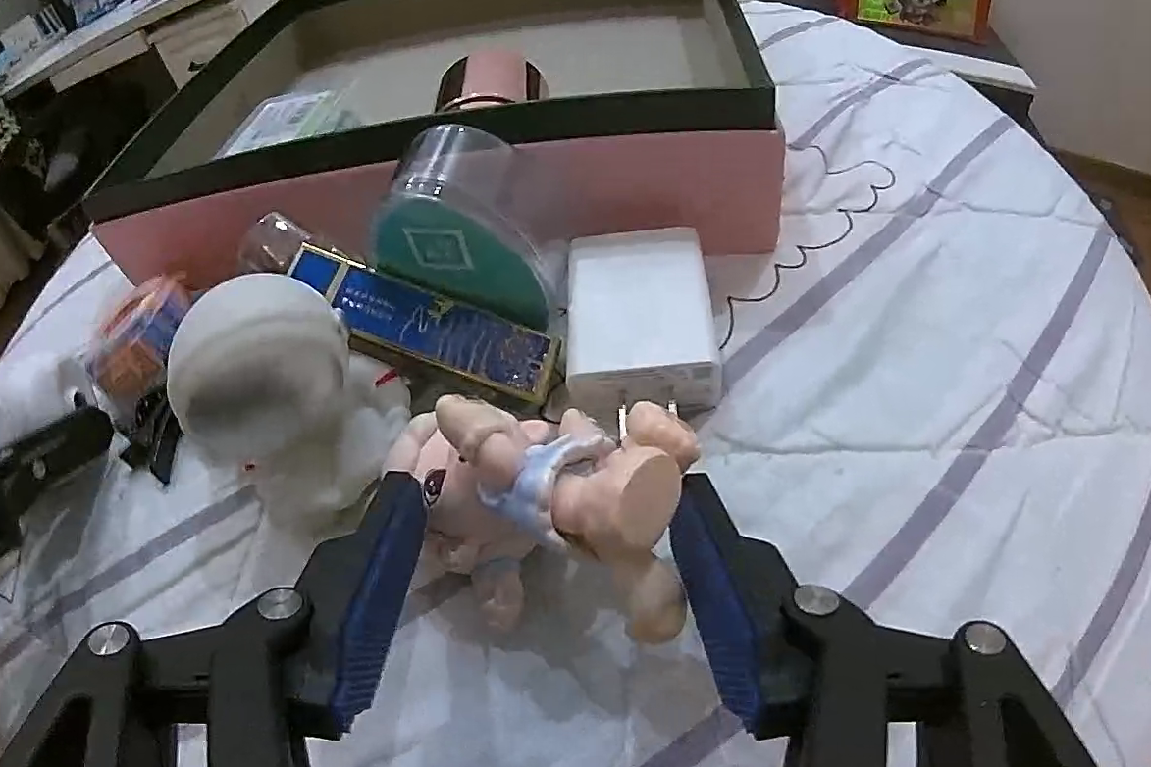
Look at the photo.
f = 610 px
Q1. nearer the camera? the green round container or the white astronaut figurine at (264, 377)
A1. The white astronaut figurine.

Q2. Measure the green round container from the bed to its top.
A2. ~6.1cm.

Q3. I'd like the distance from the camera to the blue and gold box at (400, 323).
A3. ~15.9cm.

